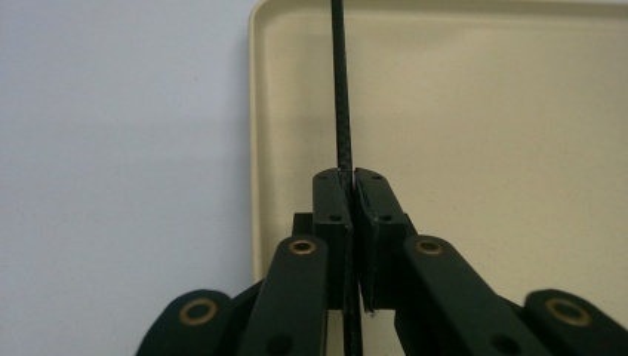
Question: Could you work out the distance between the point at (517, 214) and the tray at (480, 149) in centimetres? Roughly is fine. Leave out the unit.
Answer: 3

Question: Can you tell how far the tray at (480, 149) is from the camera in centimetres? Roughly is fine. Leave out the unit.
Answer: 15

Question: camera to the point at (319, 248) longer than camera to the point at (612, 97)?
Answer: Nope.

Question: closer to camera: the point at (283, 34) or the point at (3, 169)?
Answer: point at (3, 169)

